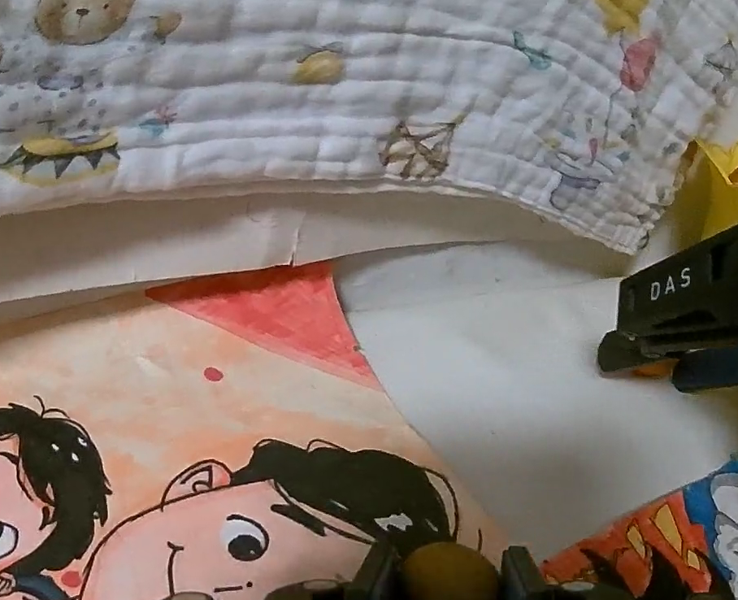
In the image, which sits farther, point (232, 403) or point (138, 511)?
point (232, 403)

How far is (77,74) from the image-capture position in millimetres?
154

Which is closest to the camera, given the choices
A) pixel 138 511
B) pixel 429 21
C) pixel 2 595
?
pixel 2 595

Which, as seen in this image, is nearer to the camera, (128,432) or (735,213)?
(128,432)

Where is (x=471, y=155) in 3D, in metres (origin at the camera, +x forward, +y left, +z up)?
(0.234, -0.039, 0.058)

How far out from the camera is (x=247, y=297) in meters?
0.25

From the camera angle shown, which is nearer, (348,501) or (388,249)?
(348,501)

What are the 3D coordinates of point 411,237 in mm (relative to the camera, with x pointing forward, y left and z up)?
(270, -19, 28)

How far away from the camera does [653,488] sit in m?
0.21

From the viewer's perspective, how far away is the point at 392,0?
0.19m

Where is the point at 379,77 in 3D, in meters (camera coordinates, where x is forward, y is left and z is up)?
(0.203, -0.002, 0.079)

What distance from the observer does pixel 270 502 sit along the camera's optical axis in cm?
18.2

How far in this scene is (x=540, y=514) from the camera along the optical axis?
190mm

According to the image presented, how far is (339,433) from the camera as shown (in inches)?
8.37

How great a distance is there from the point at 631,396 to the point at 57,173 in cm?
24.8

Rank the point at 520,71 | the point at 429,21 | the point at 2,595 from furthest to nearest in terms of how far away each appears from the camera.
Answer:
the point at 520,71 > the point at 429,21 > the point at 2,595

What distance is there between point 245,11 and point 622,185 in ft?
0.63

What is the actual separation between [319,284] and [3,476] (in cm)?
15.1

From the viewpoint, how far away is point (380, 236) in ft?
0.85

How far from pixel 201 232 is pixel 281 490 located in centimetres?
9.6

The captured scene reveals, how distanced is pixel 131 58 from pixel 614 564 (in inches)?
8.59

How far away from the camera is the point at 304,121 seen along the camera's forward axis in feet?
0.66

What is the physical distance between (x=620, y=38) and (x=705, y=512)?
0.20 m
